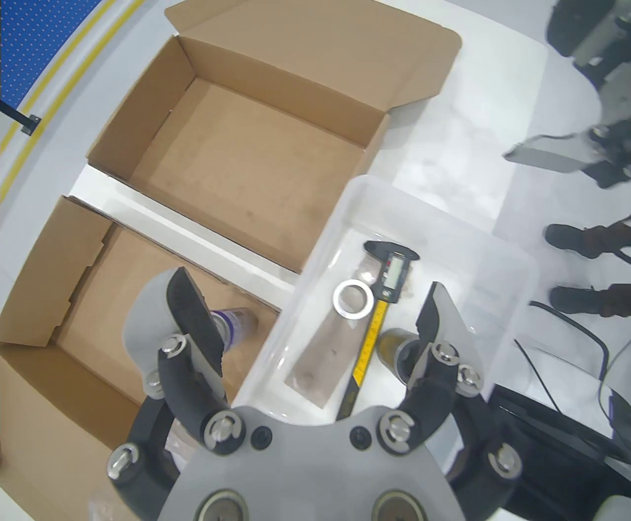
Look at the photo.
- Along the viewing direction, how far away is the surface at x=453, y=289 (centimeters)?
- 30.0 cm
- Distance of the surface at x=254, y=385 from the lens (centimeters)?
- 21.9 cm
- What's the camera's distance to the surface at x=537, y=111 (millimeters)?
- 1067 mm
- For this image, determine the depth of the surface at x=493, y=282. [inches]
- 10.0 in
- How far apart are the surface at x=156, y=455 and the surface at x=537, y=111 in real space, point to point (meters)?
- 1.763 m
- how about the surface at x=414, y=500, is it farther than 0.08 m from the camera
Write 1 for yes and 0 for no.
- 0
